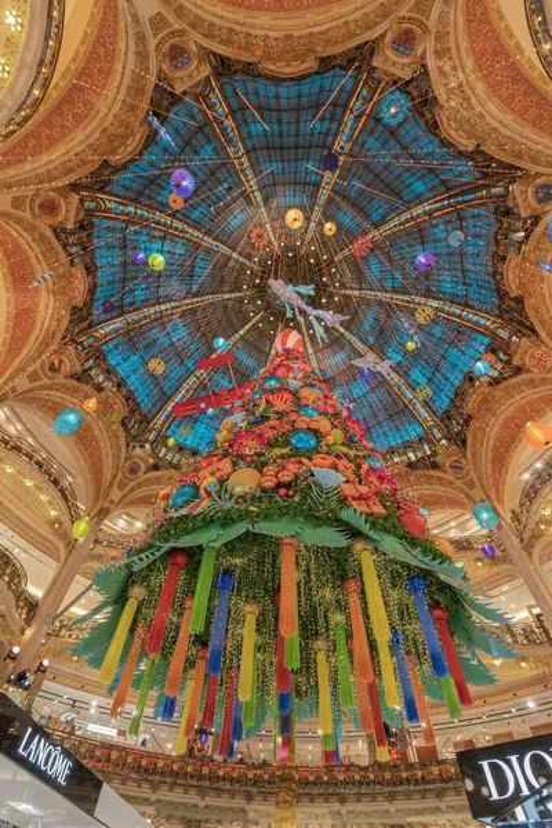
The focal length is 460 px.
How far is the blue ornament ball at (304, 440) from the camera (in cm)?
562.5
